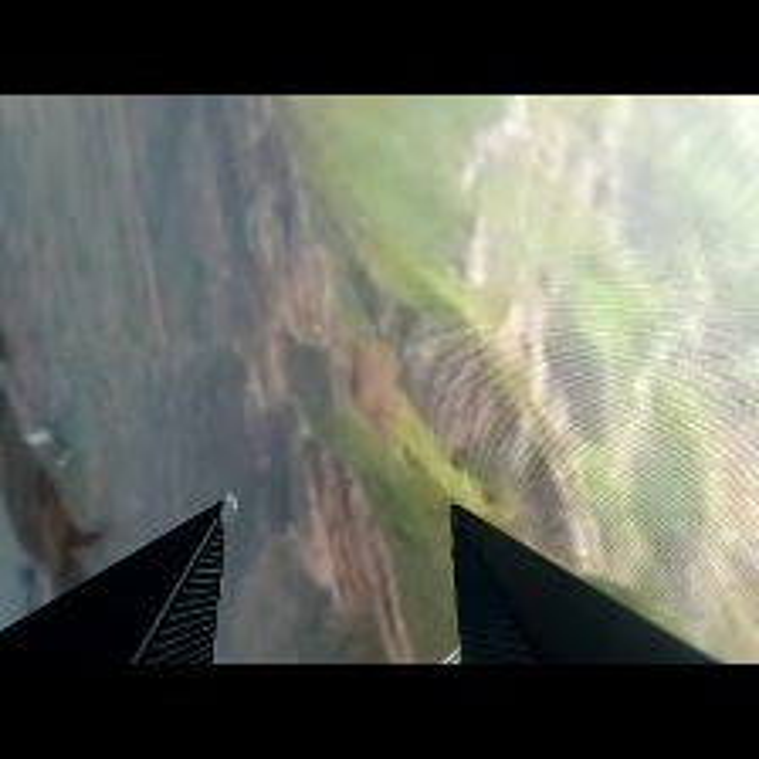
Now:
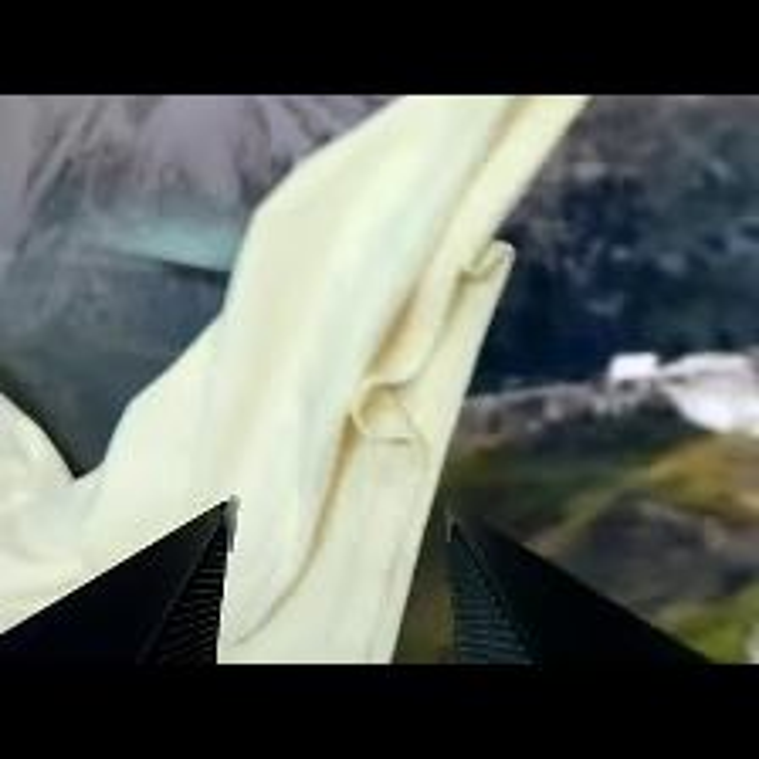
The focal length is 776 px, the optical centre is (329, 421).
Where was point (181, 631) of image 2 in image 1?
on the gripper
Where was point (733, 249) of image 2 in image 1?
out of view
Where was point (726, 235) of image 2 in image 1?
out of view
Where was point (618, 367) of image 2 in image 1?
out of view
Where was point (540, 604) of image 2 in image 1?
on the gripper
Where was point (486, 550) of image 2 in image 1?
on the gripper
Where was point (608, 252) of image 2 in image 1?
out of view
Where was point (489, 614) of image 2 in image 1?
on the gripper
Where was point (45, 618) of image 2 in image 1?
on the gripper
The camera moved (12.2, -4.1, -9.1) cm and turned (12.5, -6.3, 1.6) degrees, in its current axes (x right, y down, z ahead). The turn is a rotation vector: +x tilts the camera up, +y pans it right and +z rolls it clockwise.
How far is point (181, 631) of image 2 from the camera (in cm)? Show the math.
Same point in image 1: it moves with the camera, so can't triangulate
Depth by eye: about 11.8 cm
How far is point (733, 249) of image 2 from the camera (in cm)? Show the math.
Same point in image 1: out of view, so can't triangulate
Depth by eye: about 24.5 cm
